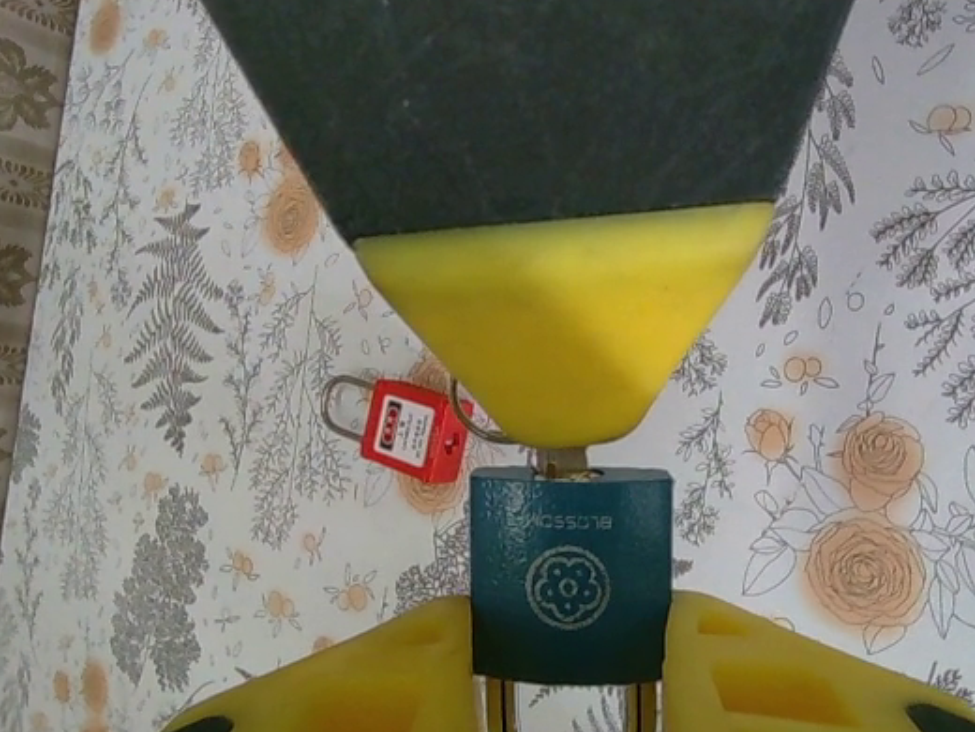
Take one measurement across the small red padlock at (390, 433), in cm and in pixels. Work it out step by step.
True size ~ 3.9 cm
Edge pixels: (379, 461), (411, 385)
Size in pixels = sqrt((411 - 379)**2 + (461 - 385)**2) = 82 px
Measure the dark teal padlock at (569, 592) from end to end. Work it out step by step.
True size ~ 2.4 cm
Edge pixels: (569, 684), (571, 479)
Size in pixels = sqrt((571 - 569)**2 + (684 - 479)**2) = 205 px
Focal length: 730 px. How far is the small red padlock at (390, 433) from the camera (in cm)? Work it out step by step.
Distance from the camera = focal length * true size / size in pixels = 730 * 3.9 / 82 = 34.7 cm
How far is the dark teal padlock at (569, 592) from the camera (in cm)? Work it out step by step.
Distance from the camera = focal length * true size / size in pixels = 730 * 2.4 / 205 = 8.5 cm
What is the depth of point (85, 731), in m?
0.471
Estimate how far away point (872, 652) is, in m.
0.251
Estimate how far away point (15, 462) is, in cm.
54.0
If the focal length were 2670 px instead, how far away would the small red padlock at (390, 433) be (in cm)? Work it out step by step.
Distance from the camera = focal length * true size / size in pixels = 2670 * 3.9 / 82 = 127.0 cm
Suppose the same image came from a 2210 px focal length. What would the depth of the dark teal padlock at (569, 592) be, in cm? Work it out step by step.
Distance from the camera = focal length * true size / size in pixels = 2210 * 2.4 / 205 = 25.9 cm
